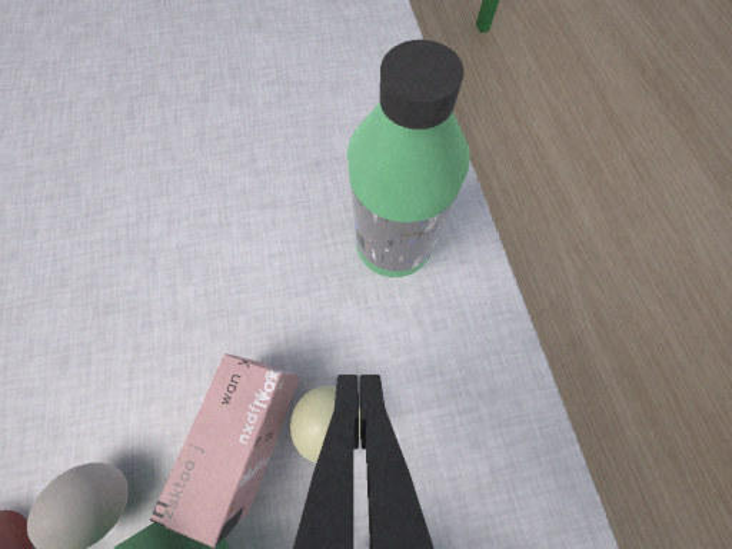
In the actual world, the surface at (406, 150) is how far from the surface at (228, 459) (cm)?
17 centimeters.
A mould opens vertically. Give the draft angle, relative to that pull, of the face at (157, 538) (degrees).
0°.
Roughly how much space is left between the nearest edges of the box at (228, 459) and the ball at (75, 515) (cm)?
3 centimeters.
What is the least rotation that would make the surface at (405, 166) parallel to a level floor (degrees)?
60°.
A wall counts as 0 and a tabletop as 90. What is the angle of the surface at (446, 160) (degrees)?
30°.
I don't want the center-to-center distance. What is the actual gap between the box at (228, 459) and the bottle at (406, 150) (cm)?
9 centimeters.
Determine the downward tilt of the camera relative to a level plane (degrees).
71°.
